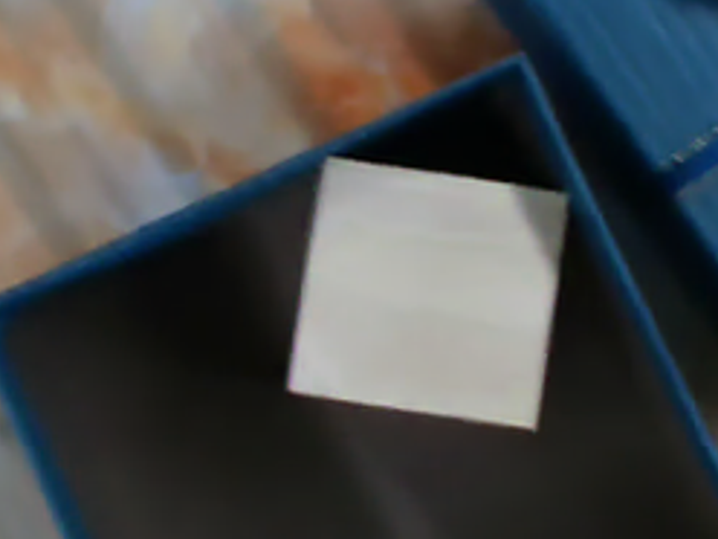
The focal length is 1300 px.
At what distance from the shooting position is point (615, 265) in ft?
1.018

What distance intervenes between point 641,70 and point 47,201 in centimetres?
16.8

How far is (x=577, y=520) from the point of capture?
14.70 inches

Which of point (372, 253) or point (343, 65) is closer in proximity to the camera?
point (372, 253)

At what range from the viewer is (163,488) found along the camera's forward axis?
0.369 metres

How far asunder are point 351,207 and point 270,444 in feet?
0.289

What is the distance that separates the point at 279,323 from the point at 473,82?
9.8 centimetres

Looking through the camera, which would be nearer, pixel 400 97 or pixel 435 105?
pixel 435 105

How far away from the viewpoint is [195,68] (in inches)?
14.70

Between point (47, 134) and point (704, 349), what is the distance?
198 mm

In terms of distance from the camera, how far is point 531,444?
1.227 feet

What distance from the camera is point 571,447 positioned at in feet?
1.227

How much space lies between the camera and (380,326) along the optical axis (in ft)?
1.034

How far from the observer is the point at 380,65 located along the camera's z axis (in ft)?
1.234

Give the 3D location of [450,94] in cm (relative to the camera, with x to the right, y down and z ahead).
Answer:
(2.2, -4.2, 31.1)

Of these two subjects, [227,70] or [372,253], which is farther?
[227,70]

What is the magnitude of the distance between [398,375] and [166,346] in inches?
3.30

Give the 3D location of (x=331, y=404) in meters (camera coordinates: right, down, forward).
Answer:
(-0.008, 0.038, 0.372)

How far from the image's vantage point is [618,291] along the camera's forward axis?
0.316 meters

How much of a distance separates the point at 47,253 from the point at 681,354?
7.23 inches

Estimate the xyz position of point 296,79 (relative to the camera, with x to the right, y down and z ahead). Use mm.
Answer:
(-18, -55, 375)
